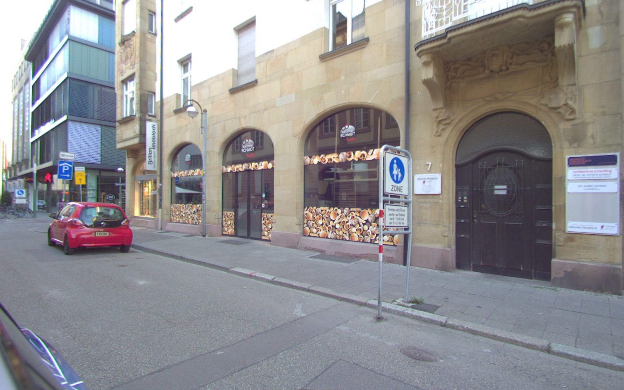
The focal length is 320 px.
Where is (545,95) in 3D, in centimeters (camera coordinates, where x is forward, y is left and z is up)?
(533, -391, 157)

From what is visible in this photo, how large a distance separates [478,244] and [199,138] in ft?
34.0

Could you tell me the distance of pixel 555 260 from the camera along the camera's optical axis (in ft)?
17.8

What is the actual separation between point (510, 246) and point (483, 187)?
1.15 metres

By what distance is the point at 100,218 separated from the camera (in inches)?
398

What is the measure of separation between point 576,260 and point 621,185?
48.6 inches

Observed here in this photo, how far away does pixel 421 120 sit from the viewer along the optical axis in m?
6.71

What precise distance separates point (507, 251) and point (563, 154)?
6.02ft

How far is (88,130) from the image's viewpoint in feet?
86.9

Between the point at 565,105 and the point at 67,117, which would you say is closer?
the point at 565,105

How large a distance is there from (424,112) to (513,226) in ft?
8.81

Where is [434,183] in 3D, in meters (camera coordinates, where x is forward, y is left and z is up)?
(6.57, -2.58, 0.21)

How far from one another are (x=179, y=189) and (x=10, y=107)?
5592 centimetres

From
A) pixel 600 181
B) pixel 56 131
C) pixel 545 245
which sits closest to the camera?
pixel 600 181

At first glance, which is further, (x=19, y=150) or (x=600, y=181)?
(x=19, y=150)

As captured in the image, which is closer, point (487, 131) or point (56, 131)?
point (487, 131)

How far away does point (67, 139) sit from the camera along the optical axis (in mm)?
25429

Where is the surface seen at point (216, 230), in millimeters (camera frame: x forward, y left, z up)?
(11768, 3285, -1286)

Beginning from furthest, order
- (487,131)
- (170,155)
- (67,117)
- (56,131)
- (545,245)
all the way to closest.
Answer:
(56,131) > (67,117) > (170,155) > (487,131) > (545,245)

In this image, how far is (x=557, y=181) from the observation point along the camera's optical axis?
17.6 feet

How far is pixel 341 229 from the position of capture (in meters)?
8.31

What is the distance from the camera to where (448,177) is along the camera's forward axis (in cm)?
643

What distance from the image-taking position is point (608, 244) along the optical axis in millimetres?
4816
